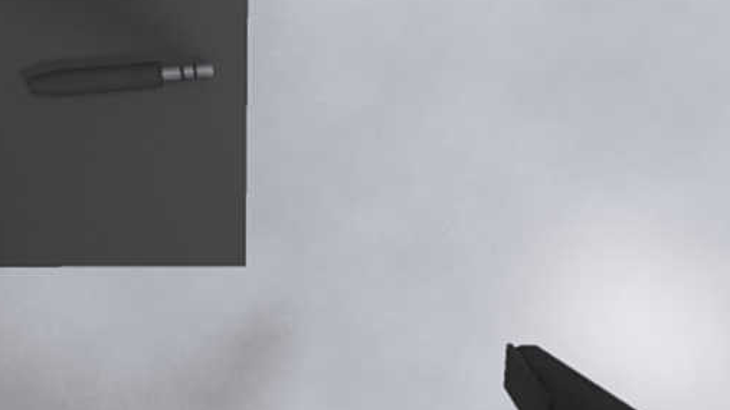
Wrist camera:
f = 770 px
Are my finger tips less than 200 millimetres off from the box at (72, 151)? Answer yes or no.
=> yes
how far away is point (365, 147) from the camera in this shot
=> 241 millimetres
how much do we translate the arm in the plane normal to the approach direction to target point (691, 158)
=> right: 151 millimetres / up: 12 millimetres
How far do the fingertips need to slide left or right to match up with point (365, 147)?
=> right: 44 millimetres
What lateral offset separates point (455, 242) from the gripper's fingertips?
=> right: 75 millimetres
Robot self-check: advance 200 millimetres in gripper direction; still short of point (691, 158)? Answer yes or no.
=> no
